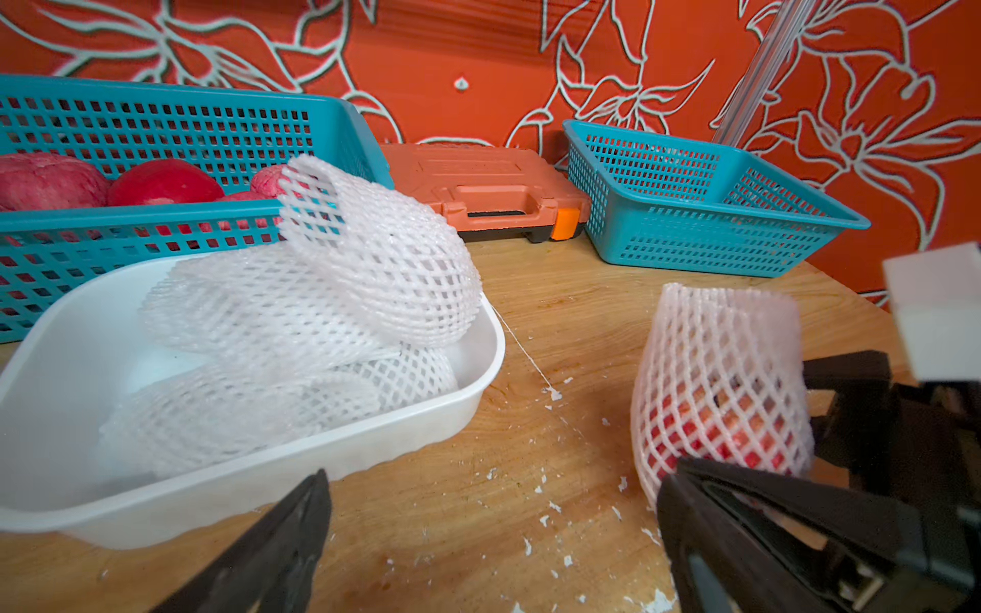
Along where the gripper points, the separation between its tips and the white tray @ (97,360) is 4.1 inches.
Relative to the end effector, the white tray @ (97,360) falls on the left.
